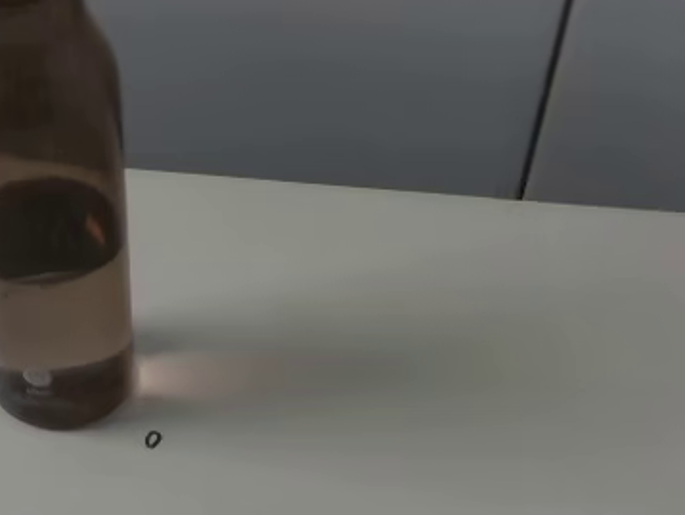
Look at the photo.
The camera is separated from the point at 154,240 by 57 centimetres.
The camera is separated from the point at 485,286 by 57 centimetres.
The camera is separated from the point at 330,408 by 50 centimetres.
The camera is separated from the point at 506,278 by 58 centimetres.
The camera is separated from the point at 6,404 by 48 centimetres.
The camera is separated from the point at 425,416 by 51 centimetres.
